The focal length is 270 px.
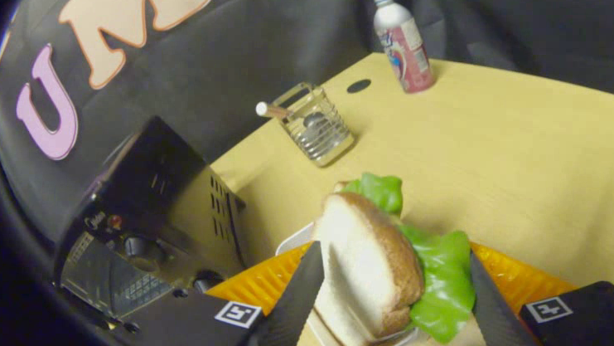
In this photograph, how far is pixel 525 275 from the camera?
0.249ft

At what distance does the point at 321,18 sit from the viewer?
0.58m

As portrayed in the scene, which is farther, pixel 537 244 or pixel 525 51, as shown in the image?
pixel 525 51

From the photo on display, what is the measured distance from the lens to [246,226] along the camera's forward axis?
39.3cm

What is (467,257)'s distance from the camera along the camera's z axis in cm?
9.9

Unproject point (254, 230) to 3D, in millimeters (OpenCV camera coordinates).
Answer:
(-77, 92, 374)

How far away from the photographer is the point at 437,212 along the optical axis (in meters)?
0.23

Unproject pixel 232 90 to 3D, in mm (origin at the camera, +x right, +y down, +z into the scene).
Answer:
(-195, -218, 628)

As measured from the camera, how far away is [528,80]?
25.6cm

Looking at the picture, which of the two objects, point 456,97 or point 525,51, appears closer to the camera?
point 456,97

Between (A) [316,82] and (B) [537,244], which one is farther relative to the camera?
(A) [316,82]

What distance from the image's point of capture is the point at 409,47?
334 mm

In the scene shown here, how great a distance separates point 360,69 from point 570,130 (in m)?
0.51

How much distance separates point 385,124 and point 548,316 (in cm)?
35.7

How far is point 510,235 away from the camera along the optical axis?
166 millimetres

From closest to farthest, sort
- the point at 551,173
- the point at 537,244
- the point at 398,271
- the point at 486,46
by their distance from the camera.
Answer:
the point at 398,271, the point at 537,244, the point at 551,173, the point at 486,46

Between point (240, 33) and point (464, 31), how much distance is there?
682mm

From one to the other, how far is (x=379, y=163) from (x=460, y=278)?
23.7 centimetres

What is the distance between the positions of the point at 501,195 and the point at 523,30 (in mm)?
656

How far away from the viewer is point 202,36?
1.736 feet

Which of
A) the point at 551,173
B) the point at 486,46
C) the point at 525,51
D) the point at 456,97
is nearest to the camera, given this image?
the point at 551,173

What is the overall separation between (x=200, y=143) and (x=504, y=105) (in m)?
0.66

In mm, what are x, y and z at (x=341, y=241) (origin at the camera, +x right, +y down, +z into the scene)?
(15, 39, 129)
